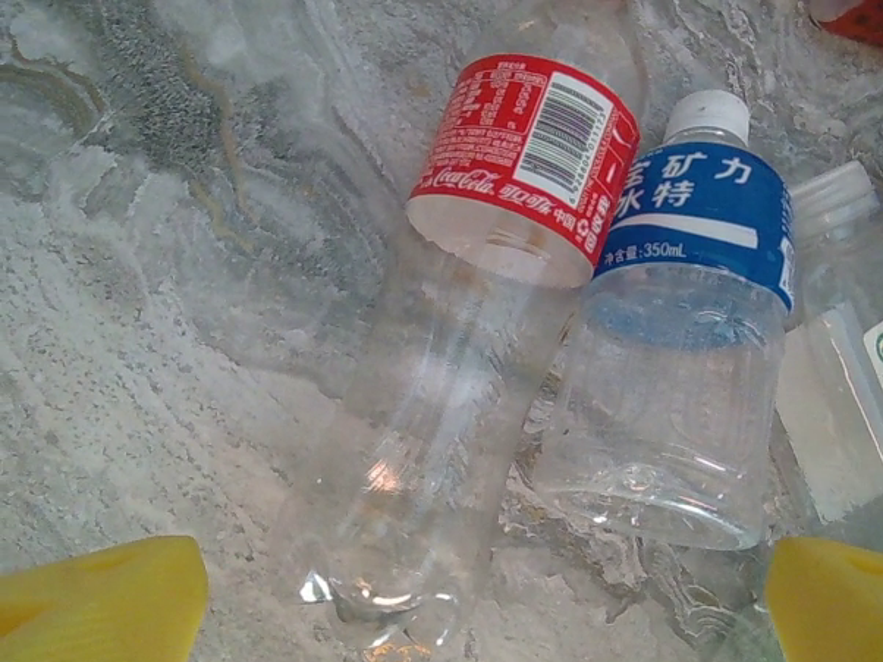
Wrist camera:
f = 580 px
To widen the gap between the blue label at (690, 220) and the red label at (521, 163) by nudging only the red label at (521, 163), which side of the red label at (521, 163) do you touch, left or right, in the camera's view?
Right.
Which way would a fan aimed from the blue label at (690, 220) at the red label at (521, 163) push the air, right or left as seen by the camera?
Left.
